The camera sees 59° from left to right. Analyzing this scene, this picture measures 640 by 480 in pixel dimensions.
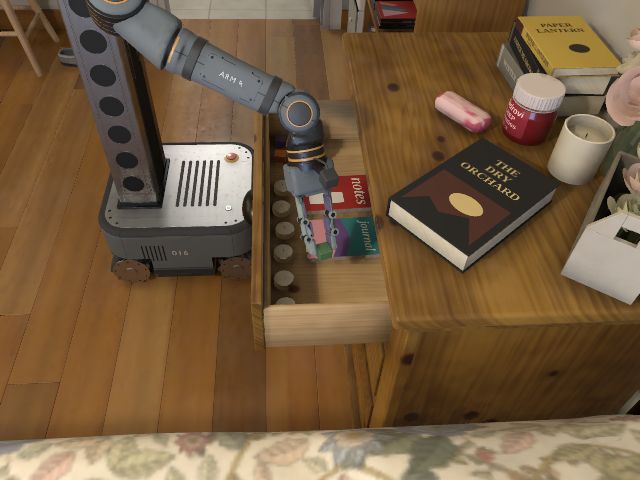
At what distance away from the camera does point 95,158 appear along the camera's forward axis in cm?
217.8

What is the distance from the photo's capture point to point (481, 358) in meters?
0.894

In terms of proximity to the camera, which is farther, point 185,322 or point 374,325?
point 185,322

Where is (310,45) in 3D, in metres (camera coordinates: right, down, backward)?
(-0.047, -0.967, -2.806)

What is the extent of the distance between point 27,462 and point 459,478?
55.2 centimetres

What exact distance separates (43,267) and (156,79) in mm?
1116

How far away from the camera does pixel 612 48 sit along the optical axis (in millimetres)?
1094

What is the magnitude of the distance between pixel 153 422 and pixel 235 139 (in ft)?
3.942

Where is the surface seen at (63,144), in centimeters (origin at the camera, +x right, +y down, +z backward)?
(-101.3, -37.7, -222.8)

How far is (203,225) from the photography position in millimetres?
1620

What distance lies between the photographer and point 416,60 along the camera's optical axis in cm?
121.0

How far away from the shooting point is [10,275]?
178.6cm

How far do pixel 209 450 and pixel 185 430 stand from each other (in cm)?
76.4

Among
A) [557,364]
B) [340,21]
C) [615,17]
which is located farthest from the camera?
[340,21]

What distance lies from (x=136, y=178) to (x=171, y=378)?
566 millimetres

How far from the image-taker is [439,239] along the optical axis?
0.823m

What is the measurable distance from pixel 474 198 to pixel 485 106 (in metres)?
0.320

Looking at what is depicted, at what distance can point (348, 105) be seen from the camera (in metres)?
1.300

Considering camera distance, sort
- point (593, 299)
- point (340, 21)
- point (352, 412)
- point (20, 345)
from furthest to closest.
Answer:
point (340, 21) > point (20, 345) > point (352, 412) > point (593, 299)

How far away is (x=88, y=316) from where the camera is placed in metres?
1.693

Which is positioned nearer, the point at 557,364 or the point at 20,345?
the point at 557,364

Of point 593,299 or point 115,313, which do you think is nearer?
point 593,299

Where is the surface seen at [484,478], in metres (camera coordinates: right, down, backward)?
(0.183, 0.265, -0.627)
